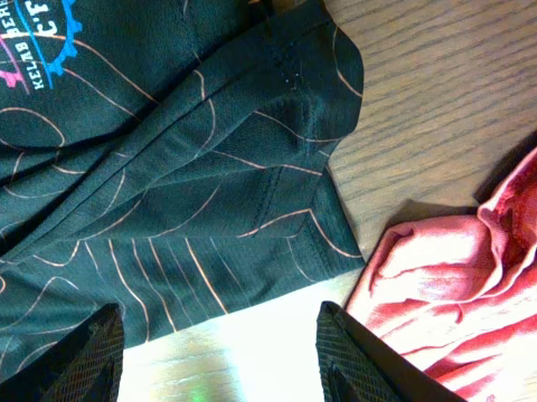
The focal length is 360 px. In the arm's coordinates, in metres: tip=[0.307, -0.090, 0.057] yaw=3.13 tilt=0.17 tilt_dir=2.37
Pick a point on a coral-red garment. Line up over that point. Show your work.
Coral-red garment: pixel (465, 296)
Where the gripper would land: (198, 195)
Gap right in the picture: about 0.128 m
Gap up in the picture: about -0.054 m
Picture right, in the arm's axes = (cos(yaw), sin(yaw)) = (cos(3.13), sin(3.13)) = (-1.000, 0.012)
Picture up, in the arm's axes = (-sin(yaw), cos(yaw)) = (-0.012, -1.000)
Move = gap right * picture right + gap up * picture up = 0.128 * (-1.000, 0.012) + (-0.054) * (-0.012, -1.000) = (-0.127, 0.056) m
Goal = tip + move = (0.307, -0.090) + (-0.127, 0.056) = (0.180, -0.034) m
Distance to move = sqrt((-0.127)^2 + 0.056^2) = 0.139 m
Lined up already (within 0.02 m)? 0.139 >= 0.02, so no
